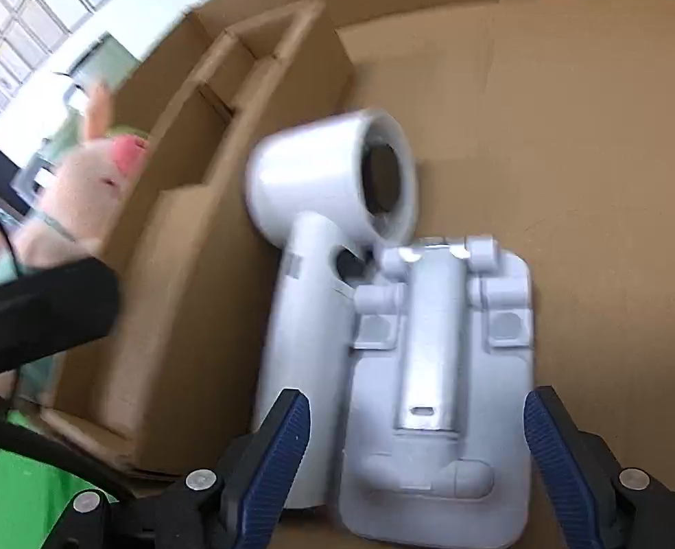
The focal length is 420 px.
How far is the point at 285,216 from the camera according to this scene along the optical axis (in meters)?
0.182

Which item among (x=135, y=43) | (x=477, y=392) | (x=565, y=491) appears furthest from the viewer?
(x=135, y=43)

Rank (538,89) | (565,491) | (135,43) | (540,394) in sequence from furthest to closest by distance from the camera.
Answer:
(135,43) → (538,89) → (540,394) → (565,491)

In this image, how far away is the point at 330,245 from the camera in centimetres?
17.3

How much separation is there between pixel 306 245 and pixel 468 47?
18.9 cm

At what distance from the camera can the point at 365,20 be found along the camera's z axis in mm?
321

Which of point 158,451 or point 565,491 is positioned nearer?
point 565,491

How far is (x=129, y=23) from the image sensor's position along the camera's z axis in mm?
1413

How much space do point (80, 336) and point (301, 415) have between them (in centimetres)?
7.4

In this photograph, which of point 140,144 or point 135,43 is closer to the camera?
point 140,144

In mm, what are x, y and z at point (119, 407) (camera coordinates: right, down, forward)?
(-102, 58, 166)

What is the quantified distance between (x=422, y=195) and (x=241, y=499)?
16.8 cm

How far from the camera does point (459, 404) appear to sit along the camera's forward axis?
0.131 meters

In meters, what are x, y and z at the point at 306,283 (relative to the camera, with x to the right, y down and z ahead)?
(-0.012, 0.004, 0.168)

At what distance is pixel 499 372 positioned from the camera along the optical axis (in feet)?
0.447

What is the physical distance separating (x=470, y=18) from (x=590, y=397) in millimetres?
275

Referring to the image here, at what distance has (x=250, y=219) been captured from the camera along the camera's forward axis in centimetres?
19.6

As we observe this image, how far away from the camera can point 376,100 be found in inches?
10.15

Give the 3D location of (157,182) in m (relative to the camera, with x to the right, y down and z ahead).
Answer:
(-0.112, -0.055, 0.237)

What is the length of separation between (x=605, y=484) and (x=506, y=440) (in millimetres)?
63

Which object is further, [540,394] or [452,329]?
[452,329]

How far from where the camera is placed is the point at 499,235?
175 mm

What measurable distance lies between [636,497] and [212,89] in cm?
30.0
